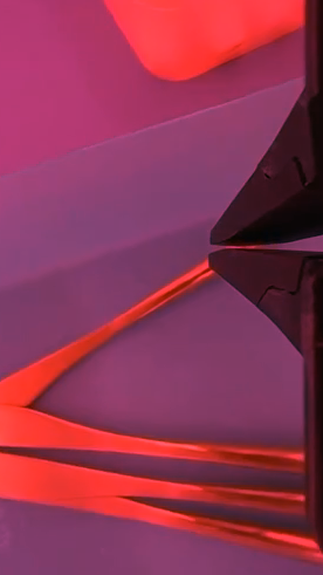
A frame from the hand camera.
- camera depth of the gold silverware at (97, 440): 148 millimetres.
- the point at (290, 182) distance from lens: 62 millimetres.
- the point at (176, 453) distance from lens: 146 millimetres.
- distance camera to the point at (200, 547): 140 millimetres.
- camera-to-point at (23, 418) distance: 150 millimetres.
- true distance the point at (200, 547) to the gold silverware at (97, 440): 54 millimetres.
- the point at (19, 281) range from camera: 164 millimetres.
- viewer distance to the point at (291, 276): 61 millimetres.
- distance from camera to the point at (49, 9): 200 millimetres.
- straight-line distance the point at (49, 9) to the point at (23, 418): 208 millimetres.
